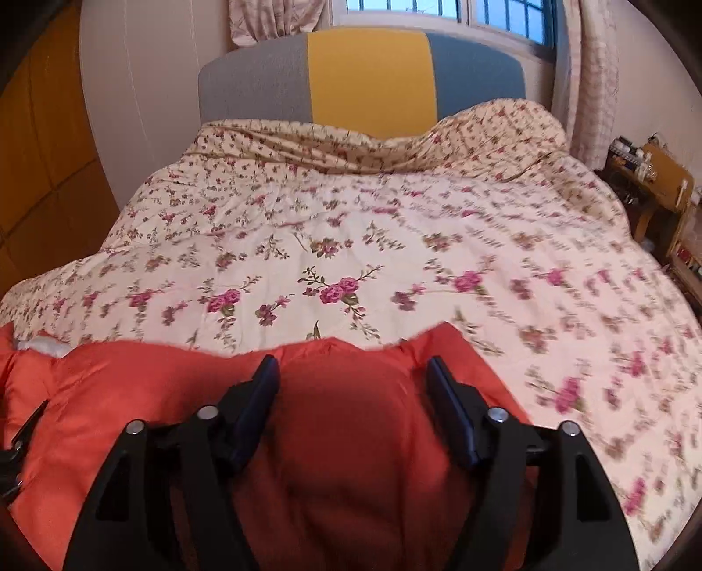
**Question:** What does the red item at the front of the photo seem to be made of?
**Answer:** It seems to be made of soft fabric.

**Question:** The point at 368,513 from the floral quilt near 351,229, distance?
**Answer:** ~228 mm

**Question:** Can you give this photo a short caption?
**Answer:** Robot grippers at a bedside

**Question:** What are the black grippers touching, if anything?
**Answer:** Red fabric

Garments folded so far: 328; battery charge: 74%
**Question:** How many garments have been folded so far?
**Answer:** So far, 328 garments have been folded.

